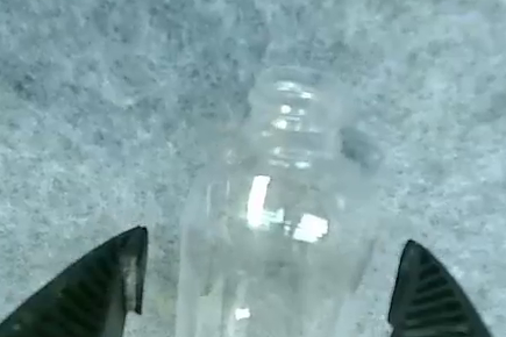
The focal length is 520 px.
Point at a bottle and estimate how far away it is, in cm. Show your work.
Position in the image: (278, 239)
Endpoints: (182, 243), (369, 254)
Size in pixels = sqrt((369 - 182)^2 + (254 - 243)^2) = 187 px
Actual size: about 4.9 cm
Distance = focal length * actual size / size in pixels = 520 * 4.9 / 187 = 13.6 cm
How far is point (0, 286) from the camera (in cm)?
15.9
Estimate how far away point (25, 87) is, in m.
0.128
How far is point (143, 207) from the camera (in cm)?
14.1
